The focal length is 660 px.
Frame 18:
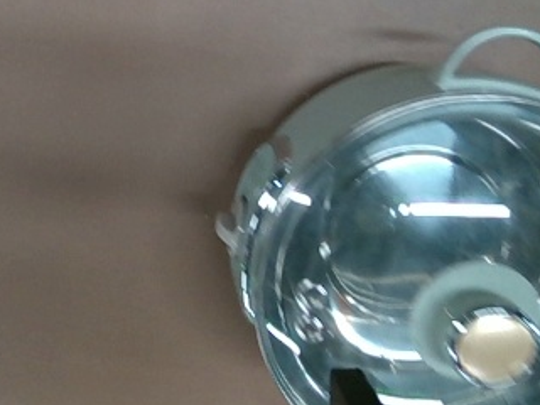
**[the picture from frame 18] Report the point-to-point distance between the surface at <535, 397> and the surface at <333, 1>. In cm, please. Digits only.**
29.5

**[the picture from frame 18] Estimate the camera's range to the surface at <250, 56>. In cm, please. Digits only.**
47.8

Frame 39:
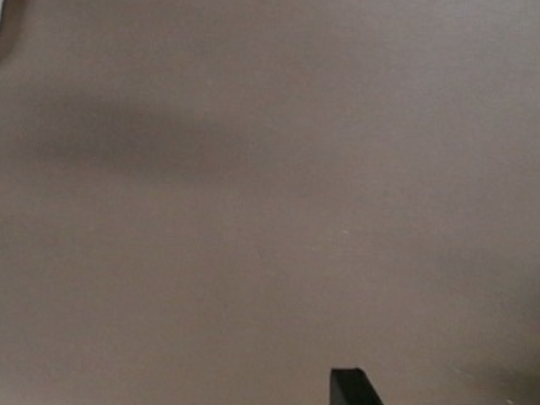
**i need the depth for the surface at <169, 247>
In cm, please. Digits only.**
35.6

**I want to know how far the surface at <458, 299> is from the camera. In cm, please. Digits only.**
35.6

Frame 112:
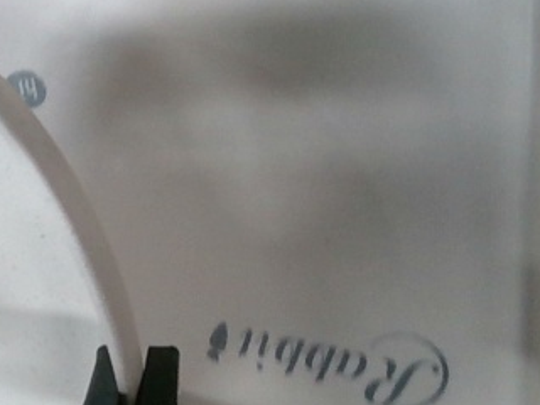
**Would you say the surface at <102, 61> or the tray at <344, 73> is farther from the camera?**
surface at <102, 61>

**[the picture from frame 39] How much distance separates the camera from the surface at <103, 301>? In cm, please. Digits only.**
37.0

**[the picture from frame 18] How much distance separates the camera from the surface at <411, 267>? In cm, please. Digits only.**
47.2

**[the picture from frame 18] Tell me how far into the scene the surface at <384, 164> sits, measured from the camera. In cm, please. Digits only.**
46.8

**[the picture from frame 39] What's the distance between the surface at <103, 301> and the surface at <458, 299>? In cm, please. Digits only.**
19.1

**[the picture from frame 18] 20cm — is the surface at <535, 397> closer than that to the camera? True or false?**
False

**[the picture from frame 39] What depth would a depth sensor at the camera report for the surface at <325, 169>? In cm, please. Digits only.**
33.5

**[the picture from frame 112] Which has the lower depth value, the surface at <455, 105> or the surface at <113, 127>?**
surface at <455, 105>

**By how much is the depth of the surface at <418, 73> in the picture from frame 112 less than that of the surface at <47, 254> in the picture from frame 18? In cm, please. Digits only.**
32.2

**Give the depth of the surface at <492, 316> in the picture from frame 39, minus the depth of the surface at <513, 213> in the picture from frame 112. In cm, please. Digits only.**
16.5

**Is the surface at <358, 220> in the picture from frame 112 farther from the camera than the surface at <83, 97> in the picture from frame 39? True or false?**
False

